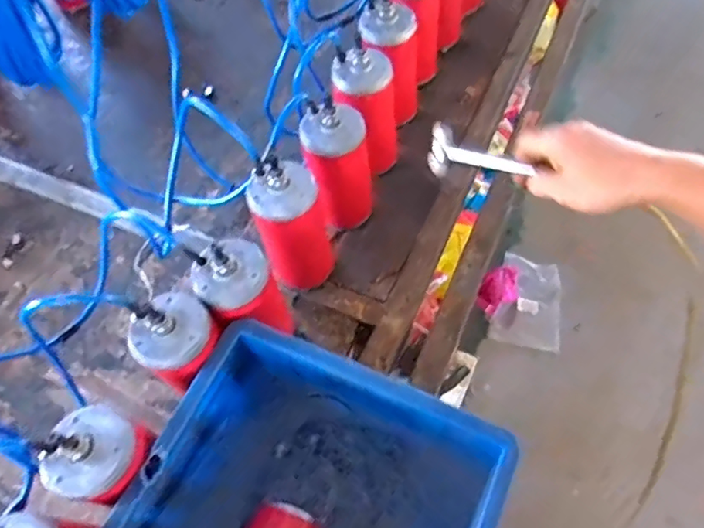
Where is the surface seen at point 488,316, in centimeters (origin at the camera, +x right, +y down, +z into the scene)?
(36.4, 14.1, 145.5)

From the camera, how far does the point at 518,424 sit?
4.356 ft

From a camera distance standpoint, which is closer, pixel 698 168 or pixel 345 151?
pixel 698 168

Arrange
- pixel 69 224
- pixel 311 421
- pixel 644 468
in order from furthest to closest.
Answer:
pixel 644 468 → pixel 69 224 → pixel 311 421

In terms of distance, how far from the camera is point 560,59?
35.64 inches

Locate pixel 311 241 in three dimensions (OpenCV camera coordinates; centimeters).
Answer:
(-4.7, -2.7, 66.4)

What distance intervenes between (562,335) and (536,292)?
0.433ft

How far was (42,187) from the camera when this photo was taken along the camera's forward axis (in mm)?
819

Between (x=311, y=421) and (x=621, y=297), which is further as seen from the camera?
(x=621, y=297)

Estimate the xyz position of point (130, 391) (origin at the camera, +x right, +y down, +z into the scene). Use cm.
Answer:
(-26.2, 15.1, 66.8)

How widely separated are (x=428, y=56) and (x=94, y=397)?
0.67m

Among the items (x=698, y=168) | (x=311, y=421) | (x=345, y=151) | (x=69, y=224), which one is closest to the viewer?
(x=698, y=168)

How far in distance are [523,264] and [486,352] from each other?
27.8 cm

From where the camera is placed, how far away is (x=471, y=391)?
4.373ft

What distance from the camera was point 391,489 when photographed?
0.51 metres

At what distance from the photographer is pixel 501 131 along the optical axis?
1531mm

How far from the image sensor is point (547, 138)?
19.41 inches

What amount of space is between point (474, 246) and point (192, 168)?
421mm

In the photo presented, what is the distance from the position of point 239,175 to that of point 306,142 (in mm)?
196

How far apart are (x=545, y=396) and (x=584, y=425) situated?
111 millimetres

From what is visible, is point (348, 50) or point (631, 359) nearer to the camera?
point (348, 50)

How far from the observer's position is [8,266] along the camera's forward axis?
2.503 feet

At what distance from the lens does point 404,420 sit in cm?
54.3
